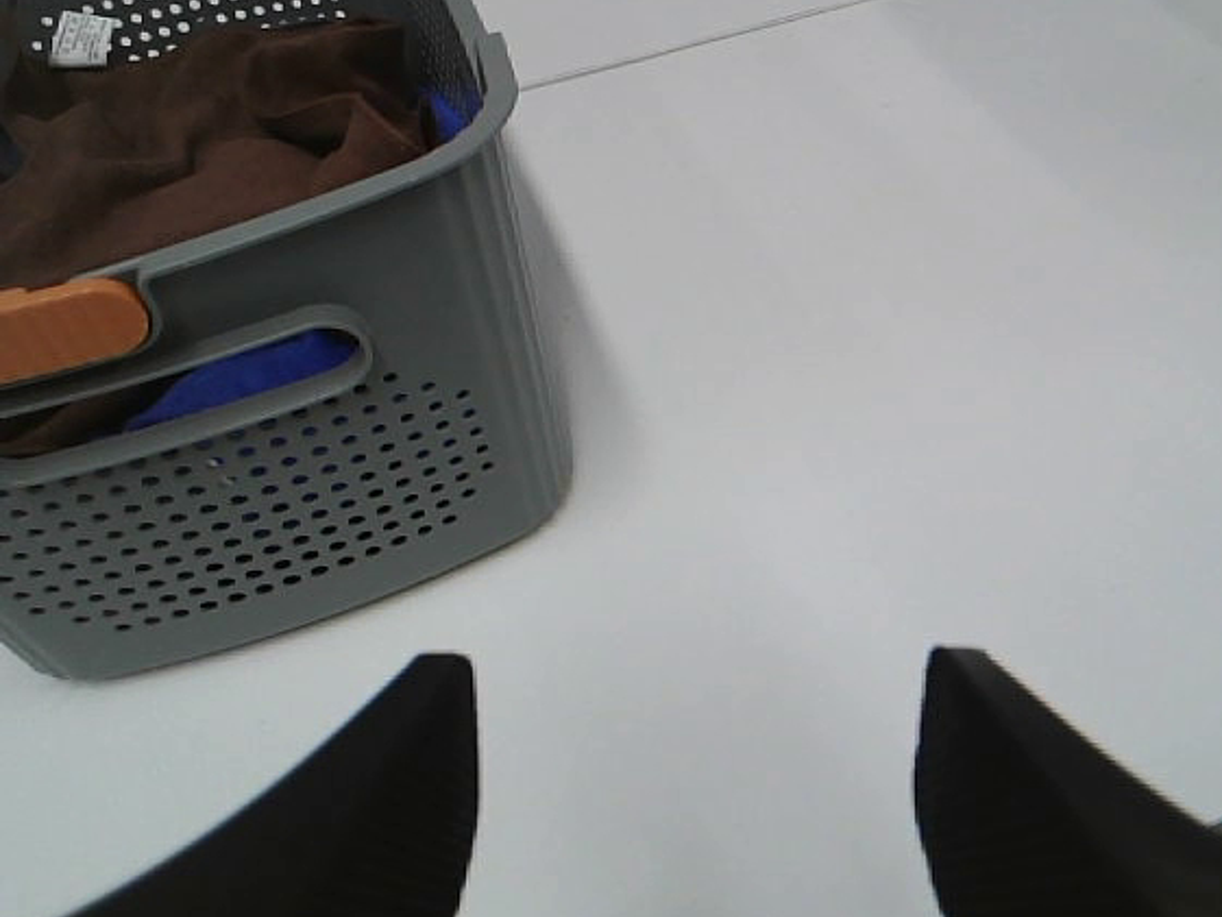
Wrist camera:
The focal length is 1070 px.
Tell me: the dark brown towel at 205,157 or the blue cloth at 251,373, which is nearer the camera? The blue cloth.
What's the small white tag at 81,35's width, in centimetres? 3.0 cm.
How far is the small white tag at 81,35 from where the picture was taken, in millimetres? 555 mm.
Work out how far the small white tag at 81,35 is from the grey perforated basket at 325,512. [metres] 0.339 m.
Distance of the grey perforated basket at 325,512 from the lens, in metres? 0.388 m.
